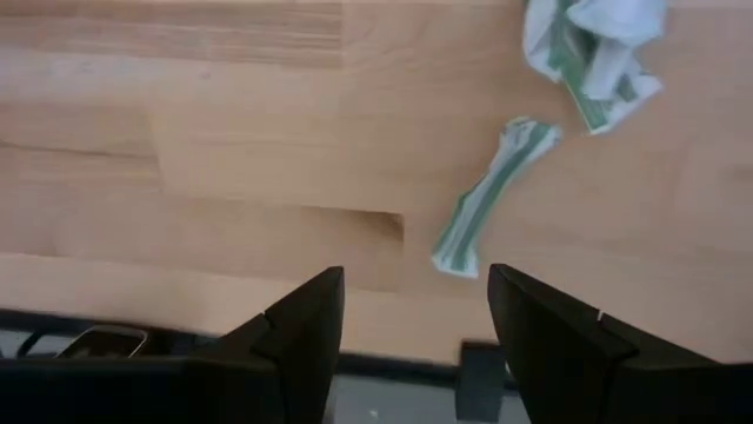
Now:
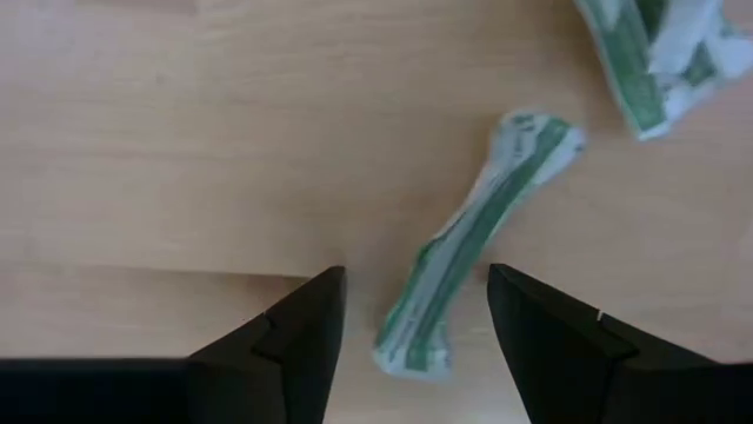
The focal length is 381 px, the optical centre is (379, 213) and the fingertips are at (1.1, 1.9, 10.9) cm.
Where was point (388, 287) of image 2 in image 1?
[440, 218]
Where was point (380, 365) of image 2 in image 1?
[436, 264]
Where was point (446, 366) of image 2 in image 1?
[476, 269]
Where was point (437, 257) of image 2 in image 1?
[469, 202]
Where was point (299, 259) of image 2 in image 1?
[391, 202]
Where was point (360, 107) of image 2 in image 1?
[426, 118]
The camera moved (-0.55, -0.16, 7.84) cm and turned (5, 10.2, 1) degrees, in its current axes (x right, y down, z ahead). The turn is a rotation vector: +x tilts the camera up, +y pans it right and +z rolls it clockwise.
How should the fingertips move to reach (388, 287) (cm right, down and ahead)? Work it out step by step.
Same point in image 1: (440, 218)
Lens distortion: small
With the camera's turn undone = (440, 218) rotated by (-5, -10.2, -1) degrees = (372, 251)
Disparity in y = 251 - 287 = -36 px
Pixels from centre = 251 - 213 = 38 px
Depth = (focal length × move down - pixels from centre × move ahead) / disparity = (381 × (-0.16) - 38 × 7.84) / (-36) = (-60.96 - 297.92) / (-36) = -358.88 / (-36) = 10.0 cm
Right of the camera = (x - centre x) × depth / focal length = (388 - 379) × 10.0 / 381 = 0.2 cm
Down from the camera = (y - centre y) × depth / focal length = (287 - 213) × 10.0 / 381 = 1.9 cm
Offset = (right, down, depth) - fingertips = (0.2, 1.9, 10.0) - (1.1, 1.9, 10.9) = (-0.9, 0.0, -0.9) cm
Would the fingertips close on that exact spot? yes
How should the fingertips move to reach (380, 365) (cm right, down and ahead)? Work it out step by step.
Same point in image 1: (436, 264)
Lens distortion: small
With the camera's turn undone = (436, 264) rotated by (-5, -10.2, -1) degrees = (369, 297)
Disparity in y = 297 - 365 = -68 px
Pixels from centre = 297 - 213 = 84 px
Depth = (focal length × move down - pixels from centre × move ahead) / disparity = (381 × (-0.16) - 84 × 7.84) / (-68) = (-60.96 - 658.56) / (-68) = -719.52 / (-68) = 10.6 cm
Right of the camera = (x - centre x) × depth / focal length = (380 - 379) × 10.6 / 381 = 0.0 cm
Down from the camera = (y - centre y) × depth / focal length = (365 - 213) × 10.6 / 381 = 4.2 cm
Offset = (right, down, depth) - fingertips = (0.0, 4.2, 10.6) - (1.1, 1.9, 10.9) = (-1.1, 2.3, -0.3) cm
Would the fingertips close on that exact spot? no
